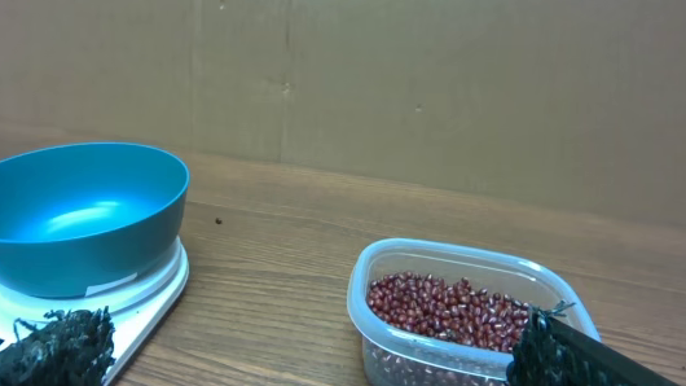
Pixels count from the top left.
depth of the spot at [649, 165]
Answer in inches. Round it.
roughly 22 in
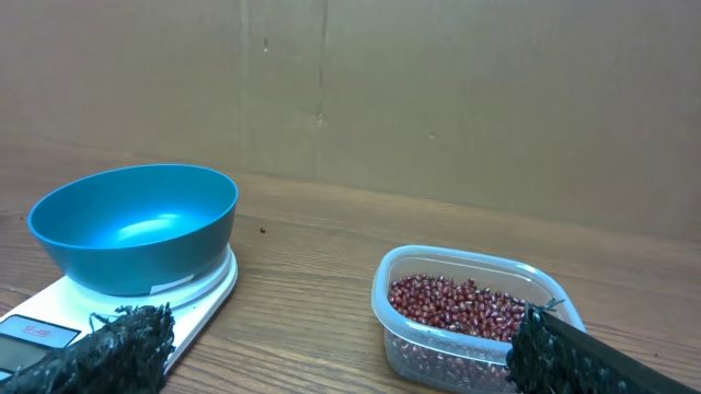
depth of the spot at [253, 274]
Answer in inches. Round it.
roughly 16 in
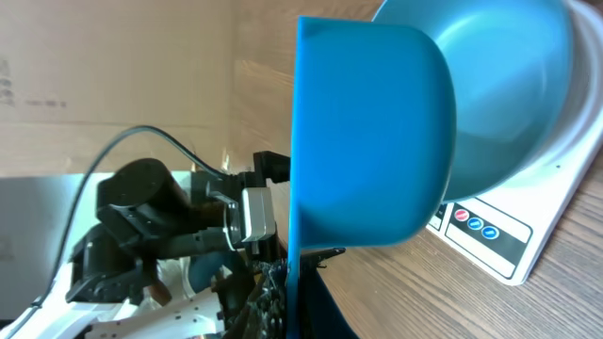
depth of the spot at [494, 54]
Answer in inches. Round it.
roughly 9 in
